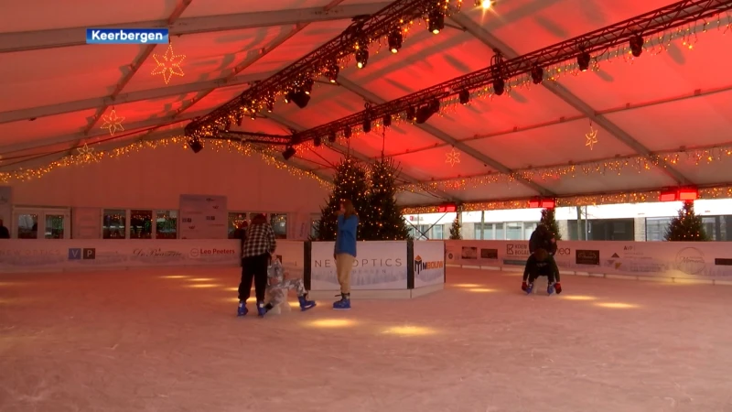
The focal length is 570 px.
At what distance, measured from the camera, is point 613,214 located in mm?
21375

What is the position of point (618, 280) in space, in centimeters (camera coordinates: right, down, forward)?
(606, 179, 1363)

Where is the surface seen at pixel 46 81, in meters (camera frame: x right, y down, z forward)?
(-5.16, -2.01, 9.15)

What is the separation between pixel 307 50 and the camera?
12016mm

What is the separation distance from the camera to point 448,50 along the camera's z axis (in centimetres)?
1205

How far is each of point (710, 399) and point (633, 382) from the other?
522mm

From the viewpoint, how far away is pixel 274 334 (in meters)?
5.90

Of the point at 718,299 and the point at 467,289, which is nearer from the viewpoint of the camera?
the point at 718,299

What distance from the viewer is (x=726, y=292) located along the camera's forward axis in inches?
418

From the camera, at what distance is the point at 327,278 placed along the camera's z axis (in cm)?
933

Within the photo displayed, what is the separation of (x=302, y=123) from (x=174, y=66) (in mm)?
9431

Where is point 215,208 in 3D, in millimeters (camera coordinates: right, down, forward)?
(-5908, 90, 22266)

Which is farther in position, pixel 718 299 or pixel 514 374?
pixel 718 299

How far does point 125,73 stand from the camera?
10.1 m

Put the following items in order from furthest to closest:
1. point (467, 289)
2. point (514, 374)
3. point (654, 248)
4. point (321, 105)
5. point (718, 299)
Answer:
1. point (321, 105)
2. point (654, 248)
3. point (467, 289)
4. point (718, 299)
5. point (514, 374)

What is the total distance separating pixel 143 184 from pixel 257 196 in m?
4.47

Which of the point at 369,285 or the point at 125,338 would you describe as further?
the point at 369,285

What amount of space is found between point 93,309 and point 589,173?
1442 cm

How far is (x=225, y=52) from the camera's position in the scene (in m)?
10.5

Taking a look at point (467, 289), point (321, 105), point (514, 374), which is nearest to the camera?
point (514, 374)

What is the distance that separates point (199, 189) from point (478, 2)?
15994mm

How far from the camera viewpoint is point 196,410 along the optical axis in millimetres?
3270

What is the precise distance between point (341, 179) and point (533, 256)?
3805 millimetres
